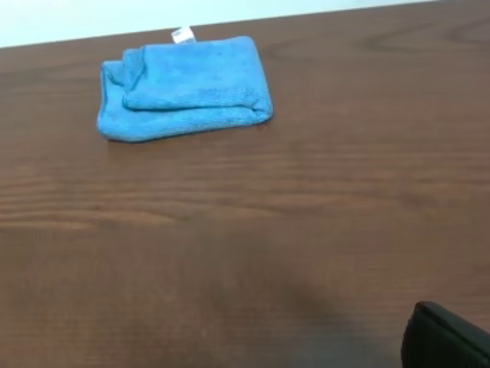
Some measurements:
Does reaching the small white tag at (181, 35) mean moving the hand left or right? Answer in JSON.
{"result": "left"}
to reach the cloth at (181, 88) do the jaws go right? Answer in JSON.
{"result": false}
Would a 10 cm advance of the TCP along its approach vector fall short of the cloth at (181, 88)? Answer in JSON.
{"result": true}
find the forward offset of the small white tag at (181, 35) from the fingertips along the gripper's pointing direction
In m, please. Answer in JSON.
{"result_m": 0.439}
